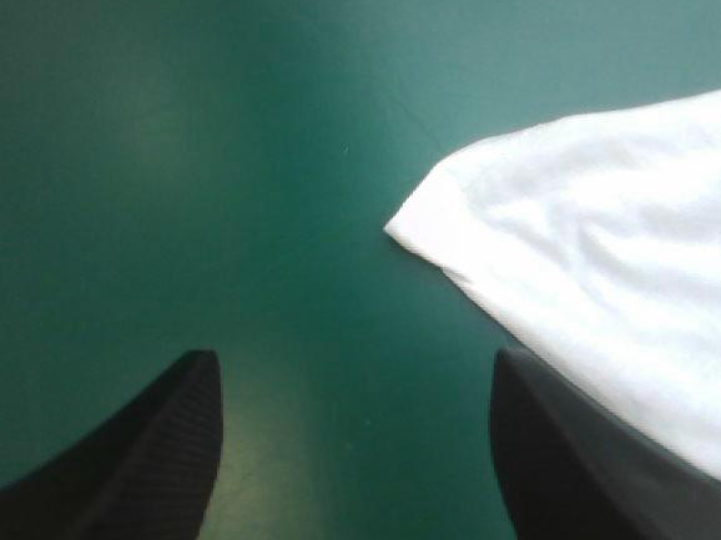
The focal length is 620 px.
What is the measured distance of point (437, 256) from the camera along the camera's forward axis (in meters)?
0.286

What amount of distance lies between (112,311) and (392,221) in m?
0.151

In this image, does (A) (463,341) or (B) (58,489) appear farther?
(A) (463,341)

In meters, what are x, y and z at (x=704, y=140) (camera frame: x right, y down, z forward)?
(0.148, -0.056, 0.268)

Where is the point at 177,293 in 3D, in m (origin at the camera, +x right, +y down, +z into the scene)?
(-0.092, 0.012, 0.313)

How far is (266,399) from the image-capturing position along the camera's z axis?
300 millimetres

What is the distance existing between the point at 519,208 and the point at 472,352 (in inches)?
2.71

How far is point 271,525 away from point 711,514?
0.256 metres

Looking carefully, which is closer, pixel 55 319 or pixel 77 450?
pixel 77 450

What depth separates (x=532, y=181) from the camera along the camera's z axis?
0.918 feet

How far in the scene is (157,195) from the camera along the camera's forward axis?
0.319m

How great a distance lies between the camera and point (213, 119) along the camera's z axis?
0.316 metres

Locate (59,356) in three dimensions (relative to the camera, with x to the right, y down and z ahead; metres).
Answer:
(-0.154, 0.044, 0.320)

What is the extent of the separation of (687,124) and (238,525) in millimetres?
272

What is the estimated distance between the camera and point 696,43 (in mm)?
270

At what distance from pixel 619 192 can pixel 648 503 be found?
226 millimetres

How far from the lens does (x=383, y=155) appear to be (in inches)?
11.69

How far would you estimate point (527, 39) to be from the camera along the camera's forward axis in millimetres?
287

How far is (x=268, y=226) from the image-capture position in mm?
306

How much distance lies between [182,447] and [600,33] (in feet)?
0.871

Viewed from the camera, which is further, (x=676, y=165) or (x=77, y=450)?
(x=676, y=165)
